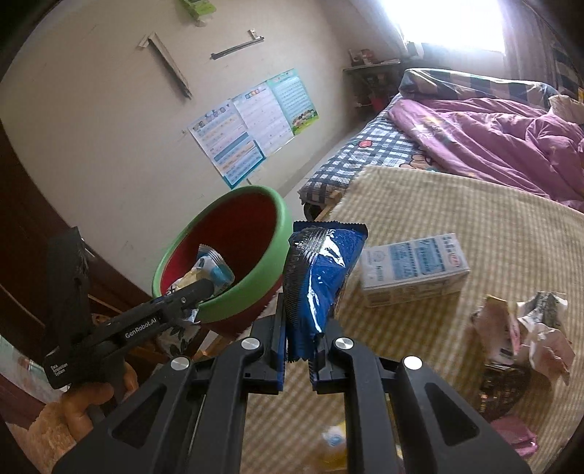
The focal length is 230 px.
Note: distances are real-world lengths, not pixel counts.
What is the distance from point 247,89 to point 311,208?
1137mm

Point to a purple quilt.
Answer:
[492,134]

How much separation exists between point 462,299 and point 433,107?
1.43 m

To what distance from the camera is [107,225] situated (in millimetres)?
1010

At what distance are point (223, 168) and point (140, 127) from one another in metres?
0.68

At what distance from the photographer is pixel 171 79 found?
3.180 ft

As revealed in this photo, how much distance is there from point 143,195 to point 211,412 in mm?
1461

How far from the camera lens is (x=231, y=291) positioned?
0.23 m

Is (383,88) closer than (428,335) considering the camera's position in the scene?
No

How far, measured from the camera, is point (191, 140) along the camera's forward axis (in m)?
1.24

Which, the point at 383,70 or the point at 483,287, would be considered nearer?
the point at 483,287

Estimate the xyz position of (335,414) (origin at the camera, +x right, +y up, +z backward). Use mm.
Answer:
(40, -156, -162)

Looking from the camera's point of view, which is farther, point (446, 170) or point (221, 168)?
point (221, 168)

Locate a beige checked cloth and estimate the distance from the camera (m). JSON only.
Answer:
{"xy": [474, 218], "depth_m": 0.220}

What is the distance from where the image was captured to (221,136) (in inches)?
54.00

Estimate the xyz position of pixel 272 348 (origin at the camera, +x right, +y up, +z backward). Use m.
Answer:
(-0.007, -0.037, -0.076)

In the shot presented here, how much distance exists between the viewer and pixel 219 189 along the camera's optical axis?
150.1 cm

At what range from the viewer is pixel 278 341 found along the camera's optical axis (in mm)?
80

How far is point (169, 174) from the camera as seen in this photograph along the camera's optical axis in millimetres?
1216
